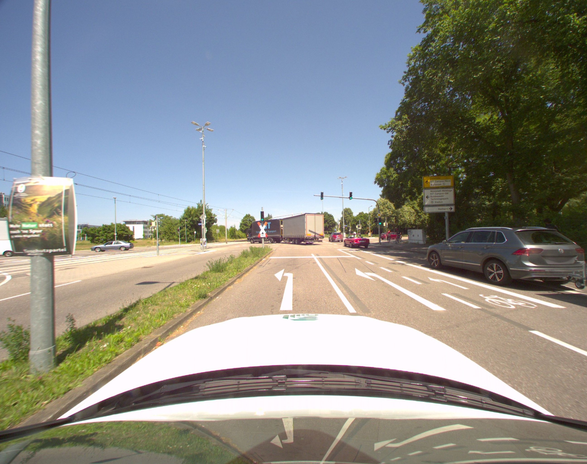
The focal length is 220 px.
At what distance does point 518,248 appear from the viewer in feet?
18.7

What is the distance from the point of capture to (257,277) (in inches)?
297

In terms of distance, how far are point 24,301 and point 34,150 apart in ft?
18.6

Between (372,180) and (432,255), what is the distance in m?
13.7

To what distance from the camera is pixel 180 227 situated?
51.3 meters

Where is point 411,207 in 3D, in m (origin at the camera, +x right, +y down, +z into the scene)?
(33.21, -6.73, 64.30)

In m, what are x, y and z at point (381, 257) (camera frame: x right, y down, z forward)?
(4.91, 1.55, 12.84)

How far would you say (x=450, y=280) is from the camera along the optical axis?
6663 millimetres

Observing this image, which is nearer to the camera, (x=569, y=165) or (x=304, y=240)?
(x=569, y=165)

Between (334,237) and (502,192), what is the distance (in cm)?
2141

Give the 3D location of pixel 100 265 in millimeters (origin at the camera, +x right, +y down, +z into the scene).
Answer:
(-11950, 2066, 13314)

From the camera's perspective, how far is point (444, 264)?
837cm

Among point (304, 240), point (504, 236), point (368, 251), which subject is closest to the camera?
point (504, 236)

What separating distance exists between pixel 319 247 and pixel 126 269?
15202mm

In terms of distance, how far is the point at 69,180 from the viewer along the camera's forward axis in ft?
8.16

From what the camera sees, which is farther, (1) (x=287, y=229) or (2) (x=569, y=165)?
(1) (x=287, y=229)

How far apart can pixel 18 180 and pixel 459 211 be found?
21497 mm

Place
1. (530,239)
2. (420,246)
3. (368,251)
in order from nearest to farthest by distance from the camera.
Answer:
(530,239) < (368,251) < (420,246)

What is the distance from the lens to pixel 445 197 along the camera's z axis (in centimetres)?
1650

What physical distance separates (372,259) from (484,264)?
5.92 meters

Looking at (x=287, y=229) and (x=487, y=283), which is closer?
(x=487, y=283)

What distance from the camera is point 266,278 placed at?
23.7 ft

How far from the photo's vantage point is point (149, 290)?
20.4 feet
